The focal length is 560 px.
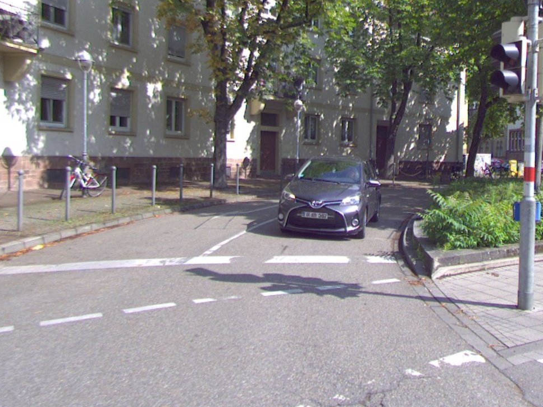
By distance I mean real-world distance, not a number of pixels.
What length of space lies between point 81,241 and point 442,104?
31.4 meters

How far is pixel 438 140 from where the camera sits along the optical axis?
120 feet

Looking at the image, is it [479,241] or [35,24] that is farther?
[35,24]

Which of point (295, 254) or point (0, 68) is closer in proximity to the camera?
point (295, 254)

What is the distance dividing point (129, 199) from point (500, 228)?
1042 centimetres

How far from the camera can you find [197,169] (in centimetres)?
2508

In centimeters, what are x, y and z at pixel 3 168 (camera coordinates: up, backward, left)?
(98, -1697, 742)

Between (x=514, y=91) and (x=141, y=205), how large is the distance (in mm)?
10644

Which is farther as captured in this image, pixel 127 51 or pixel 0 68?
pixel 127 51

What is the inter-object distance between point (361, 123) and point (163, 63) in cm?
1420

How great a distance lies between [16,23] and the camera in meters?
16.0

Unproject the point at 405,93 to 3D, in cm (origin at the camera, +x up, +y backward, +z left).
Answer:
(558, -2852, -706)

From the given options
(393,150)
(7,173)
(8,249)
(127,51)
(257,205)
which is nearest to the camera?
(8,249)

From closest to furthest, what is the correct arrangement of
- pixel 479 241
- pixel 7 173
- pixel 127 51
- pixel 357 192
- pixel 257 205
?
1. pixel 479 241
2. pixel 357 192
3. pixel 257 205
4. pixel 7 173
5. pixel 127 51

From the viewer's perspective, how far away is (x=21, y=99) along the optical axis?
687 inches

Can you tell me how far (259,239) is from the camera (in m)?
9.64

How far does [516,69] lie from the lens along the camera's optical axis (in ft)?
17.4

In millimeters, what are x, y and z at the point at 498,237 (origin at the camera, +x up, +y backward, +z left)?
(-513, -8201, -3491)

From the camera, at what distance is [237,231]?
34.7ft

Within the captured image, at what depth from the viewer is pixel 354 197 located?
10.4 m

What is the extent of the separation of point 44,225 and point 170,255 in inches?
139

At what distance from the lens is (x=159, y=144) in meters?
23.2

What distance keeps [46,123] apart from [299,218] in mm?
11234
